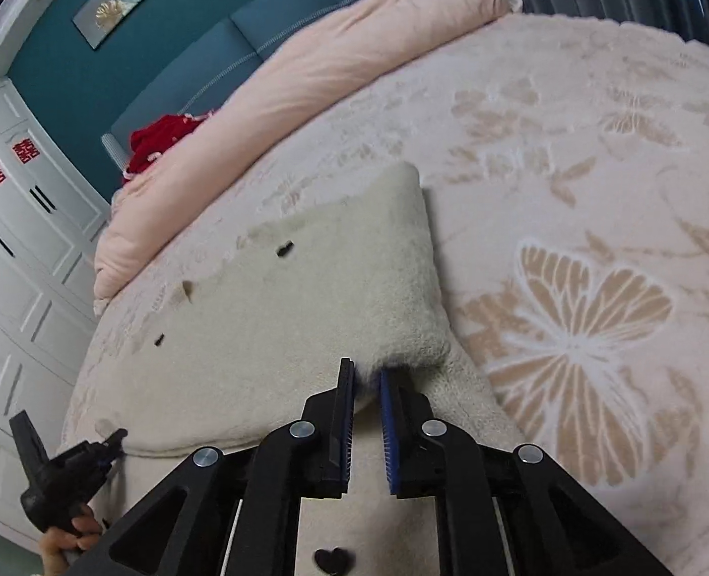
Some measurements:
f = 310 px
Can you measure the spot at 313,306 to the bedspread at 590,331? Give it in mm.

177

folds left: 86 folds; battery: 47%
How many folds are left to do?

There are 86 folds left to do.

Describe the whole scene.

Two black grippers, one close to the camera and one held by a hand at the lower left, are handling a pale, soft piece of fabric with small dark heart shapes on it. It lies on a bed with a pale cover patterned with butterflies and leaves. Behind it are a rolled peach-coloured cover, a blue headboard, a teal wall and white cabinet doors.

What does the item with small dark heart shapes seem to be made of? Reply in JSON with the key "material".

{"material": "soft, fuzzy fabric"}

Let me know the depth of the spot at 313,306. Give it in mm.

223

Please report the distance between the lens and point 180,164. Give it in mm.

683

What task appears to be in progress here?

Folding a piece of fabric

